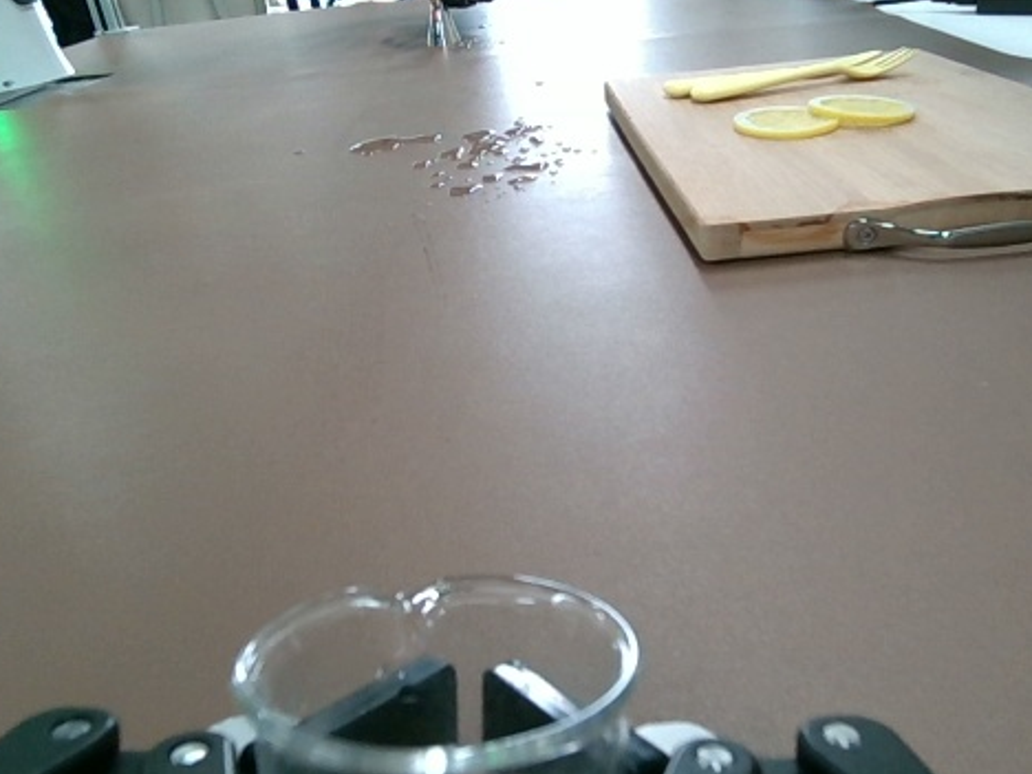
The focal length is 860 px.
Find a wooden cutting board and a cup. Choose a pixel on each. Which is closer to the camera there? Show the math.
Wooden cutting board: at (995, 148), depth ≈ 41.0 cm
Cup: at (439, 726), depth ≈ 13.5 cm
Compare the depths: 13.5 < 41.0
Answer: cup
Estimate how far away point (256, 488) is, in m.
0.25
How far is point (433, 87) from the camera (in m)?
0.78
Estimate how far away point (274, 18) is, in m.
1.49
